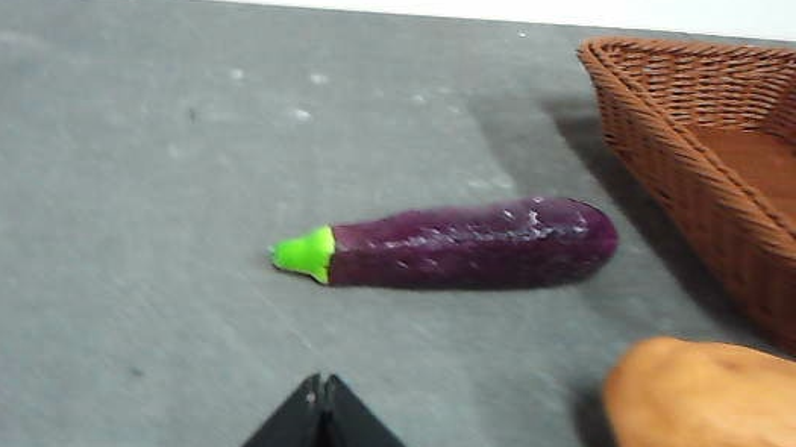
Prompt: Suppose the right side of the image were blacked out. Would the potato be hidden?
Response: Yes.

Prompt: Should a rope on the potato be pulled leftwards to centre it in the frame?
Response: Yes.

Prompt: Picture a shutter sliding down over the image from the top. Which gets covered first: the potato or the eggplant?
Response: The eggplant.

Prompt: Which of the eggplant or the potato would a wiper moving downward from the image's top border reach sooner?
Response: The eggplant.

